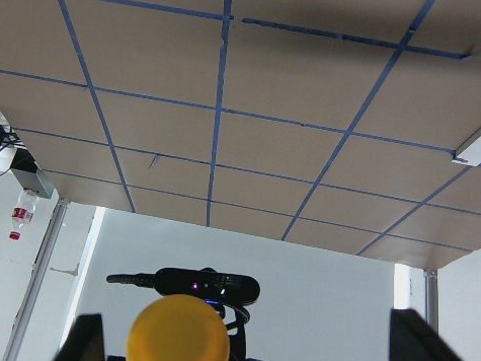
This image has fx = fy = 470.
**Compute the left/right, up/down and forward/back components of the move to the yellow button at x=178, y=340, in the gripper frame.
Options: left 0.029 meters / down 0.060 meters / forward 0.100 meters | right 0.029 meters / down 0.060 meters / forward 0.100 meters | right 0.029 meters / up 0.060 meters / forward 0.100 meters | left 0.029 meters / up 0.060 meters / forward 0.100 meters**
left 0.029 meters / down 0.060 meters / forward 0.100 meters

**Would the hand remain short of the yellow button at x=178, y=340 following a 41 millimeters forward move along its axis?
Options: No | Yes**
Yes

